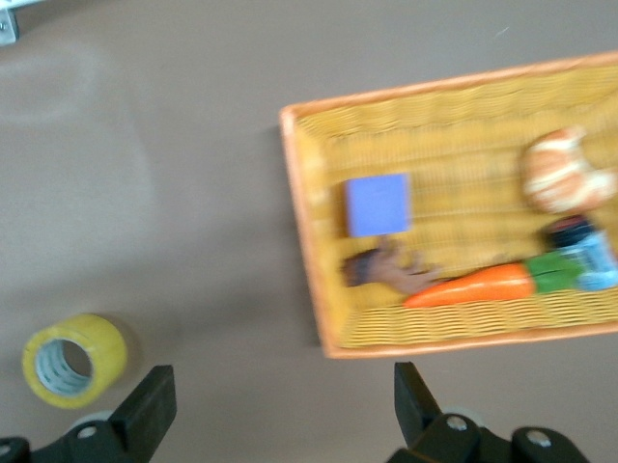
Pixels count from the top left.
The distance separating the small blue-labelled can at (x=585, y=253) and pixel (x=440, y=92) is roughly 24 centimeters.
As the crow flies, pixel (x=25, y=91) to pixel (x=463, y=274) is 60 centimeters.
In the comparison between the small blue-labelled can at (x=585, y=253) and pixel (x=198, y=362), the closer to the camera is the small blue-labelled can at (x=585, y=253).
